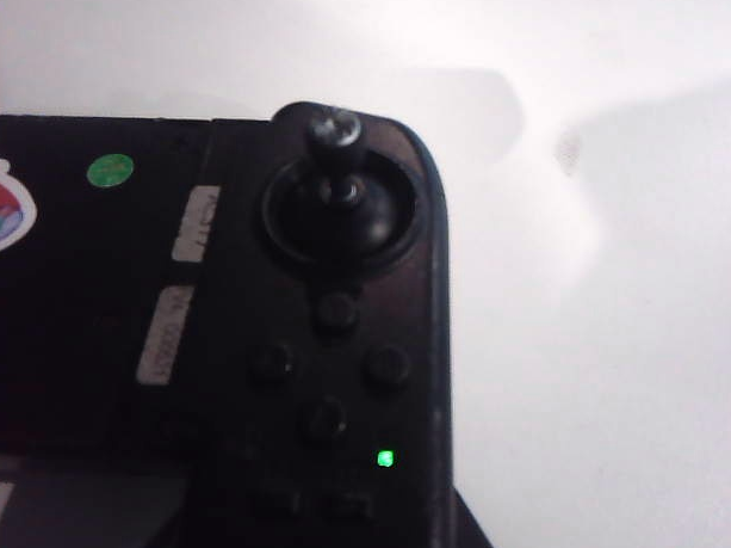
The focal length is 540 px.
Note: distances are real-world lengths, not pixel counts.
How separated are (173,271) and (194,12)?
128mm

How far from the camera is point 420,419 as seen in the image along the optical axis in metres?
0.078

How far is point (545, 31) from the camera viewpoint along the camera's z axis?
192 millimetres

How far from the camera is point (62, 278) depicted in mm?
108

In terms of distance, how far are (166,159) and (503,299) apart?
90mm

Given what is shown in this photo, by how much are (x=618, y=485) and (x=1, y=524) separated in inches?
5.34

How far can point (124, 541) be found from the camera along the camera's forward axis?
11.6 centimetres

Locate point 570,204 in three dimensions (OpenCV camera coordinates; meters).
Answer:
(0.060, -0.020, 0.158)

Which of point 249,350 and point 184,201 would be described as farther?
point 184,201

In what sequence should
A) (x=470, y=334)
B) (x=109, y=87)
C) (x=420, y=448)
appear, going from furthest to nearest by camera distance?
(x=109, y=87)
(x=470, y=334)
(x=420, y=448)

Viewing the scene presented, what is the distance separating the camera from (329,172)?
89mm

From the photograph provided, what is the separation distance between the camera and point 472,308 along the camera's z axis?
0.142 metres

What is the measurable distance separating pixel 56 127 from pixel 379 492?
114 mm

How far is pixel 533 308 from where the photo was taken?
0.467 ft

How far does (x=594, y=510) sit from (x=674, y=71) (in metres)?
0.147

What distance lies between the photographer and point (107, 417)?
92 mm

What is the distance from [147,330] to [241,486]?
1.52 inches

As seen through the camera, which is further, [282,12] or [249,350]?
[282,12]

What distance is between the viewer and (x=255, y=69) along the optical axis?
0.181 meters

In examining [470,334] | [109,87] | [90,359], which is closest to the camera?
[90,359]

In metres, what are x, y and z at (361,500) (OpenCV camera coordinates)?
(0.000, 0.030, 0.073)

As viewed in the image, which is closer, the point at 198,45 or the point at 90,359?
the point at 90,359

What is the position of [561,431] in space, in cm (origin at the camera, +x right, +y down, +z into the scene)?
(4.6, 3.7, 12.8)
